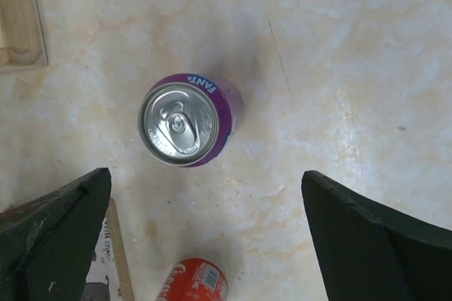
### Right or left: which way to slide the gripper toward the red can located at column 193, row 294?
Left

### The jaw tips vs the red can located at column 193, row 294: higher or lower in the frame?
Higher

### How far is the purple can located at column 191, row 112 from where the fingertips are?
Roughly 6.5 cm

